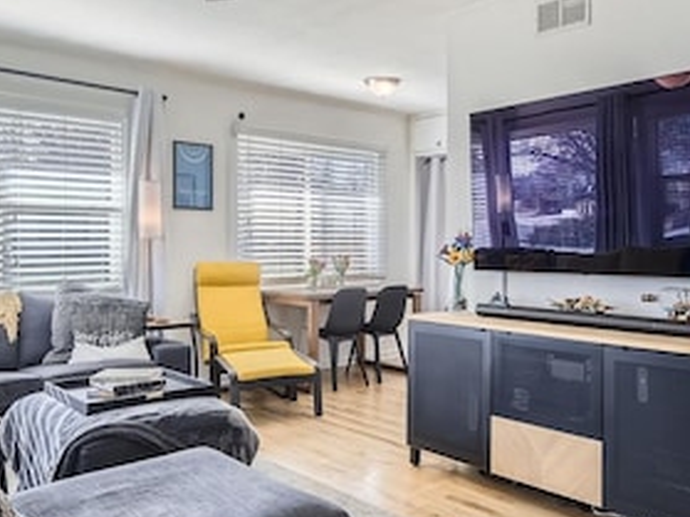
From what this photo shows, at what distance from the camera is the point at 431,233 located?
7.48 meters

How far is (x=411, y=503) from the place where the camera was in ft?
10.4

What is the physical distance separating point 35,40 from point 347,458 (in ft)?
11.2

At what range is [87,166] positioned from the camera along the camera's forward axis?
5.08 m

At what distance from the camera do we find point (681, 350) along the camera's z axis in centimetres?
256

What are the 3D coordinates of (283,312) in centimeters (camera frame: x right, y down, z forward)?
(-53, 49, 615)

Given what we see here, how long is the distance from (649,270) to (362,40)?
2.54 m

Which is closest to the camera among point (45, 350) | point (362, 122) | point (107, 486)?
point (107, 486)

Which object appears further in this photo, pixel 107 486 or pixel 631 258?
pixel 631 258

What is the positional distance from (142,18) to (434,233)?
4110 mm

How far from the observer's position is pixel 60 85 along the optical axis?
4876 millimetres

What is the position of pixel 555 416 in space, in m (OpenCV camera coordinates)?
(0.95, 0.71, 3.02)

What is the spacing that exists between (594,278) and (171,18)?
9.45 feet

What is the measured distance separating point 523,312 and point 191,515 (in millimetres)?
2141

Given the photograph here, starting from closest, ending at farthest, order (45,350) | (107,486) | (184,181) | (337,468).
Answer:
(107,486), (337,468), (45,350), (184,181)

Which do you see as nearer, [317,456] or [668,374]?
[668,374]

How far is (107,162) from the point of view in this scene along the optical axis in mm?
5181

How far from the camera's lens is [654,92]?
2920 millimetres

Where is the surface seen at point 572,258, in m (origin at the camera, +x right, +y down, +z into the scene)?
(1.13, 0.00, 3.32)

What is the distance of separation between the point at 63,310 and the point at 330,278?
2.65 m

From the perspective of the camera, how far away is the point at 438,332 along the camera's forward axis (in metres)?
3.53

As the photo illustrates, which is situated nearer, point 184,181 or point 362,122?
point 184,181

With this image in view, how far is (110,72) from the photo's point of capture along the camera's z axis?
203 inches
